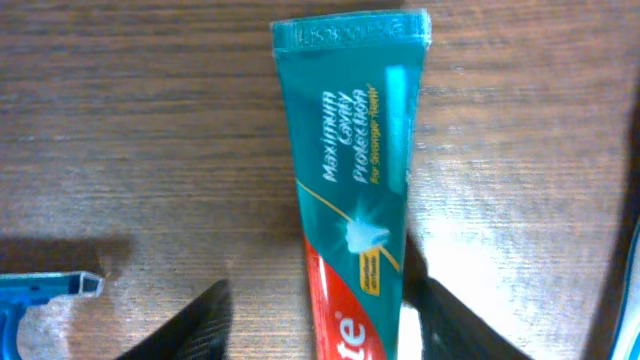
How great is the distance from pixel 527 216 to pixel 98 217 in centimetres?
12.3

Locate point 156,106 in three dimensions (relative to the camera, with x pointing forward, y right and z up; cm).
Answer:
(8.4, -4.2, 1.9)

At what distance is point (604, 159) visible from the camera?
0.09m

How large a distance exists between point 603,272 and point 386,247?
0.07 metres

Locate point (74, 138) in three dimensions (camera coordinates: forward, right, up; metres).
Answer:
(0.086, -0.065, 0.011)

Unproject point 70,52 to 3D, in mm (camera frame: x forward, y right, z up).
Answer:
(81, -62, 32)

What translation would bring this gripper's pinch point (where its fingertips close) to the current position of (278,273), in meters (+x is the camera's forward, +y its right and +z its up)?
(0.002, -0.011, 0.007)

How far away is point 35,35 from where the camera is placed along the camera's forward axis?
0.08 m

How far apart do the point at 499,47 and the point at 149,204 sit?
0.10 meters

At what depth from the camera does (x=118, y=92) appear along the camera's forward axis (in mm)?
83

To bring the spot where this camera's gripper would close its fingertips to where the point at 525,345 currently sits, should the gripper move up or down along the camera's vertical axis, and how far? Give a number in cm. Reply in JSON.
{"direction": "down", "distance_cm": 1.9}

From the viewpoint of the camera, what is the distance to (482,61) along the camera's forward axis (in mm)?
82

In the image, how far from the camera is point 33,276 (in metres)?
0.09

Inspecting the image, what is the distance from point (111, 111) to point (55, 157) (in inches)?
0.83

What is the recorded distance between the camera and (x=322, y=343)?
0.276 feet

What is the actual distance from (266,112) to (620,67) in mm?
92

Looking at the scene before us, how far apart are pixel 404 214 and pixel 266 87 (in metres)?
0.05

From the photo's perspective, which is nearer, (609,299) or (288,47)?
(288,47)

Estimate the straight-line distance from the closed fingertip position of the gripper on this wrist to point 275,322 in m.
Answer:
0.02

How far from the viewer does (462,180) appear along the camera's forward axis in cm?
9.0

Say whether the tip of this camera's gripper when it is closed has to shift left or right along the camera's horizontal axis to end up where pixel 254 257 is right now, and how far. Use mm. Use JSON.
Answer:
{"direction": "left", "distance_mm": 18}

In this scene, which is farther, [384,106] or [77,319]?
[77,319]

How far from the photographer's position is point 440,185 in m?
0.09

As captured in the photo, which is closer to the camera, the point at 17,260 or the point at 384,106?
the point at 384,106

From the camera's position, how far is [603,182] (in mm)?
90
